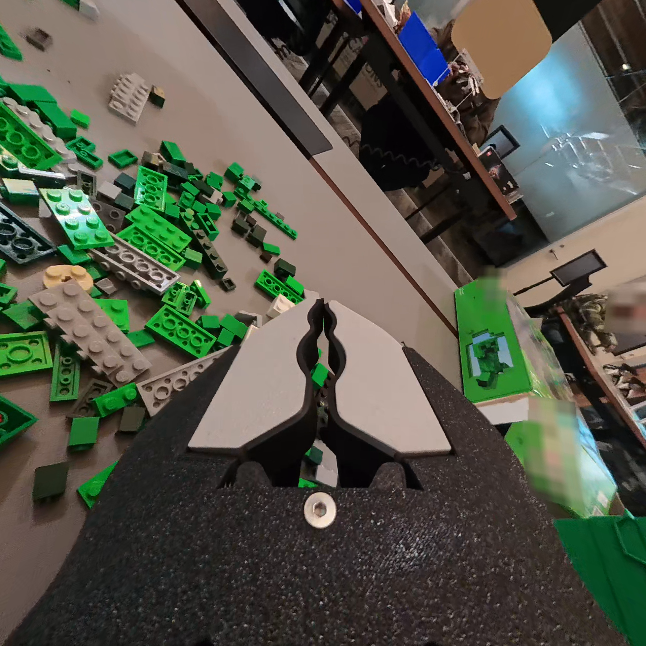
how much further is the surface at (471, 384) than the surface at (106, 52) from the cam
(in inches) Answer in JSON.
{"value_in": 5.8}

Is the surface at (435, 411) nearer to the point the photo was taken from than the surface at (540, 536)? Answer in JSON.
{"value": false}

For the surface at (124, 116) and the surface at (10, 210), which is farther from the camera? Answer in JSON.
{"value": "surface at (124, 116)"}

